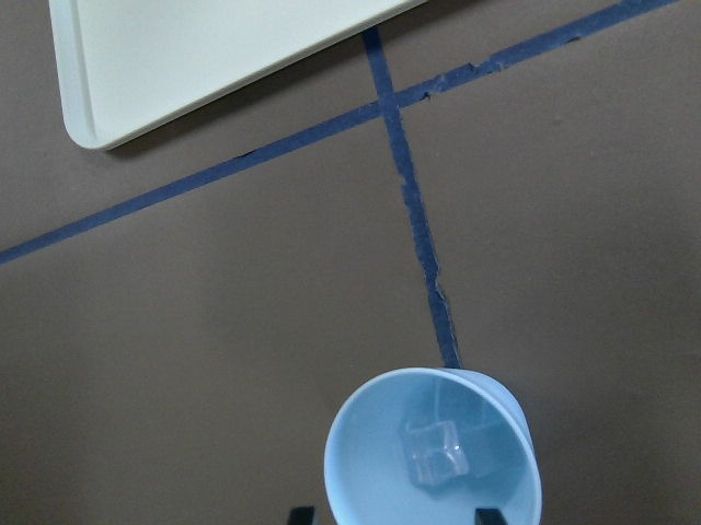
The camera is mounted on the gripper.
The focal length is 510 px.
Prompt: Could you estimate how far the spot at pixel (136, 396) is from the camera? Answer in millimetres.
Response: Seen from the camera, the spot at pixel (136, 396) lies at a depth of 333 mm.

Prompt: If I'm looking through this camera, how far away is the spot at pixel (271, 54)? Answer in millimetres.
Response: Seen from the camera, the spot at pixel (271, 54) lies at a depth of 314 mm.

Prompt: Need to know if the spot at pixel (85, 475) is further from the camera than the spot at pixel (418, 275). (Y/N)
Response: Y.

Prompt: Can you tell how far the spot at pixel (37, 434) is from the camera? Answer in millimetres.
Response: The spot at pixel (37, 434) is at a depth of 363 mm.

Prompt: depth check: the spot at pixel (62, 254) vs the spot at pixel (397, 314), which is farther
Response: As for the spot at pixel (62, 254) and the spot at pixel (397, 314), the farther away is the spot at pixel (62, 254).

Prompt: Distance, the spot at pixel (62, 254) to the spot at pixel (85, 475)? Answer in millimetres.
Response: The segment joining the spot at pixel (62, 254) and the spot at pixel (85, 475) has a length of 156 mm.

